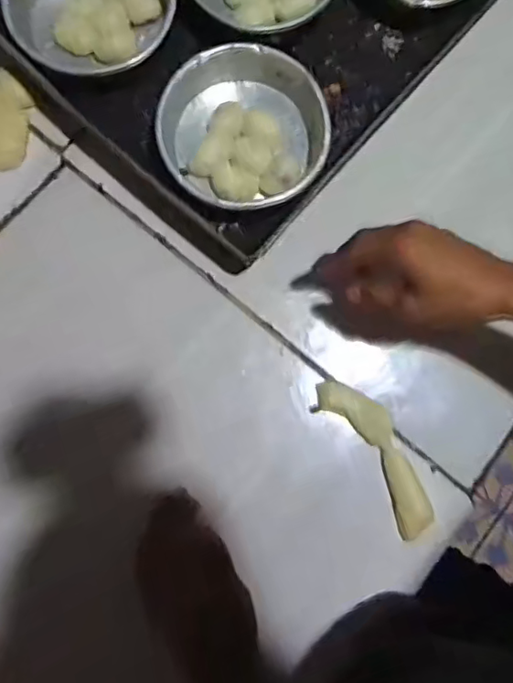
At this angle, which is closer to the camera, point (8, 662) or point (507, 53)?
point (8, 662)

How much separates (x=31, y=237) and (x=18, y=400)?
15.1 cm

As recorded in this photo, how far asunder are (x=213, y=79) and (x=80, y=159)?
0.152 metres

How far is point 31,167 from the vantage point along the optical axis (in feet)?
1.785

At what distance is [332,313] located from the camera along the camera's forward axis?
540 millimetres

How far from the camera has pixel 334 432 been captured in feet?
1.785

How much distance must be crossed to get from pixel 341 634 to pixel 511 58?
0.664 m

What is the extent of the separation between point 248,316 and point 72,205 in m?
0.199

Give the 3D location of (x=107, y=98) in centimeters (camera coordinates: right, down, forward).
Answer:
(-14.3, -23.3, 52.9)

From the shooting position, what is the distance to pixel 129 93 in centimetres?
53.7

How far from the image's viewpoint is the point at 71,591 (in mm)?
548

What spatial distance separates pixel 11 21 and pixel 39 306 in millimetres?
266

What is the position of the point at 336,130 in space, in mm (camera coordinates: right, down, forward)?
(81, -217, 563)

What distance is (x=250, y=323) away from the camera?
0.550 meters

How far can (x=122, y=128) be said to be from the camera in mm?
545

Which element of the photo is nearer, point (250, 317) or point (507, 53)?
point (250, 317)

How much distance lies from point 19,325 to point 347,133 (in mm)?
370

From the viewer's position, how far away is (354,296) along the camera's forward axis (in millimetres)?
452

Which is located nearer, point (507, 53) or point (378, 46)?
point (378, 46)

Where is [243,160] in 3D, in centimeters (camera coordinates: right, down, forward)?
(-1.2, -17.4, 53.3)

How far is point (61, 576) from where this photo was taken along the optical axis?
546 mm
